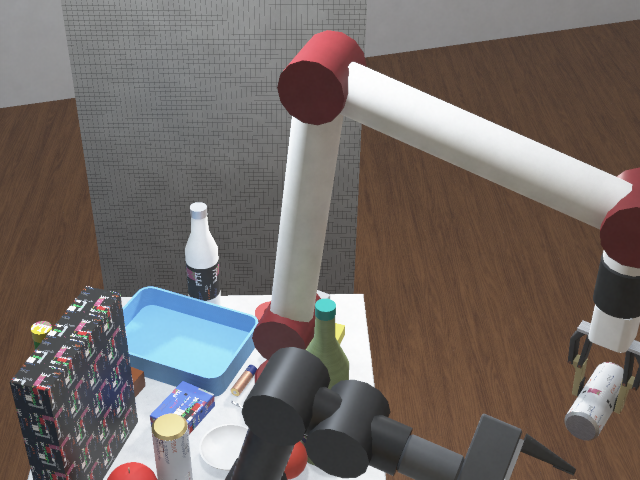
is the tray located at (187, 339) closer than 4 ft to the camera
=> no
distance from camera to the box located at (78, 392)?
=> Estimated at 4 ft.
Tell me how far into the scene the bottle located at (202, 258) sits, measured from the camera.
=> Approximately 6 ft.
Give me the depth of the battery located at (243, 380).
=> The depth is 5 ft.
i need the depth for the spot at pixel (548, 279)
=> Estimated at 11 ft.
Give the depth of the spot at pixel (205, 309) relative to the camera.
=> About 6 ft from the camera.
